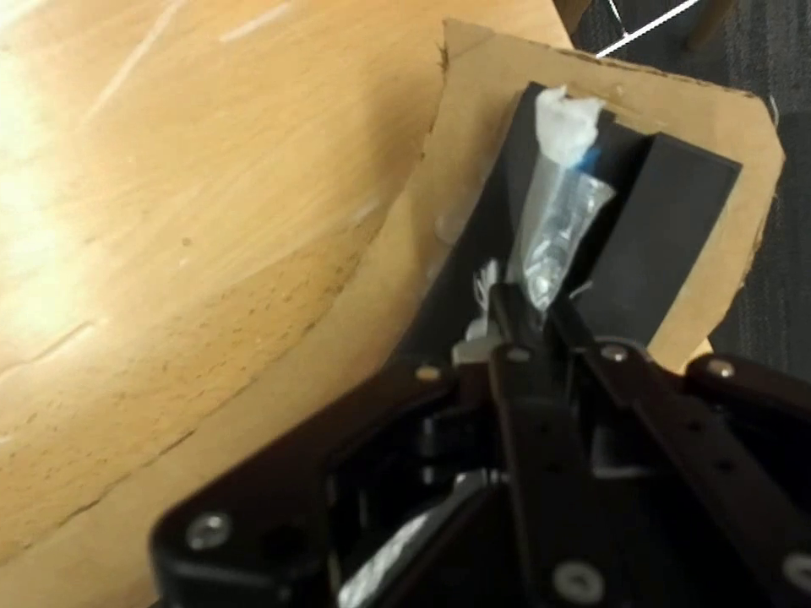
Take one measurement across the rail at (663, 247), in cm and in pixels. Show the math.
Actual size ≈ 3.0 cm
Endpoints: (613, 225), (694, 261)
Size in the image = √((694 − 613)² + (261 − 225)²) = 89 px
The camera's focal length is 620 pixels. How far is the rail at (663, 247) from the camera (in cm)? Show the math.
Distance from the camera = focal length × actual size / size in the image = 620 × 3.0 / 89 = 20.9 cm
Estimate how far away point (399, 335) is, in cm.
22.9
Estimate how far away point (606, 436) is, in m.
0.121
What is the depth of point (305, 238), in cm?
27.9
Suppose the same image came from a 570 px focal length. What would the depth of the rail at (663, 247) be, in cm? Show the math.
Distance from the camera = focal length × actual size / size in the image = 570 × 3.0 / 89 = 19.2 cm
